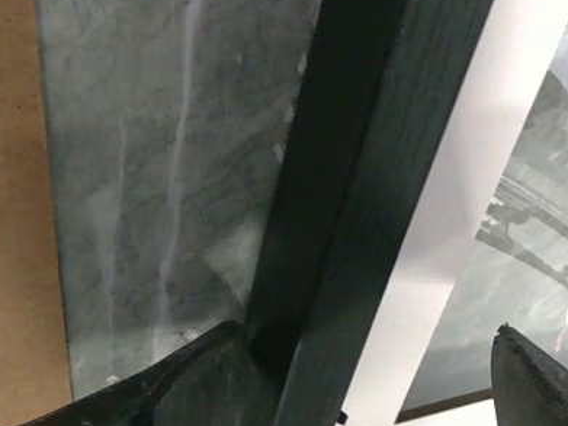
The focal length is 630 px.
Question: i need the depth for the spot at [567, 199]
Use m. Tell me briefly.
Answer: From the lens, the spot at [567, 199] is about 0.183 metres away.

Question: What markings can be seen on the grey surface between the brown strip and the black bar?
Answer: It has pale, whitish streaks running along it and a mottled, cloudy look.

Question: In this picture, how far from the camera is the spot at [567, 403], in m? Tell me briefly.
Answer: The spot at [567, 403] sits 0.087 metres from the camera.

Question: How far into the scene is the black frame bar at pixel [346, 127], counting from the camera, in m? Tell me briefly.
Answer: The camera sees the black frame bar at pixel [346, 127] at a depth of 0.123 metres.

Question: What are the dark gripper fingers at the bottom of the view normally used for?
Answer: Grasping and holding things

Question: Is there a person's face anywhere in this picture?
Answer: No, there isn't

